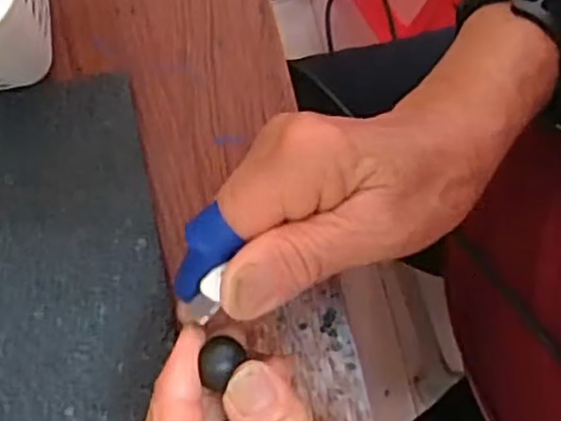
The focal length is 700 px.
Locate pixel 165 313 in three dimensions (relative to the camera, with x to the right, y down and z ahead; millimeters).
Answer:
(-52, 46, 317)

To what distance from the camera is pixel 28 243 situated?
0.314 meters

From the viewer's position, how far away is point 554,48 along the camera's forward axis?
0.292m

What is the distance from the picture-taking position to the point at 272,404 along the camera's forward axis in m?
0.235

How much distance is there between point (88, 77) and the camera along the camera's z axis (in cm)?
32.2

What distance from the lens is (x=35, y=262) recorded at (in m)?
0.314

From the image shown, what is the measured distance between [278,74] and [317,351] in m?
0.131

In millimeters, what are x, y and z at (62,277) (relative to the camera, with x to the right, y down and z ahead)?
(-100, 30, 314)

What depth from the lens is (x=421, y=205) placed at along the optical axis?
0.799ft

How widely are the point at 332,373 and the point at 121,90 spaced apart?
0.164 meters

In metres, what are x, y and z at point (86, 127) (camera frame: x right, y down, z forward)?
(-0.092, -0.039, 0.321)

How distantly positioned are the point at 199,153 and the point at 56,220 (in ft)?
0.240

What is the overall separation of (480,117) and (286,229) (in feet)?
0.291

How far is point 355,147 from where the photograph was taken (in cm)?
23.8

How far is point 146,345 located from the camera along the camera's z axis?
314mm

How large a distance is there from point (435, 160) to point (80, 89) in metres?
0.170

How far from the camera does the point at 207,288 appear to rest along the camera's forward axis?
243 mm

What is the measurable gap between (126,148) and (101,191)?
0.077 ft
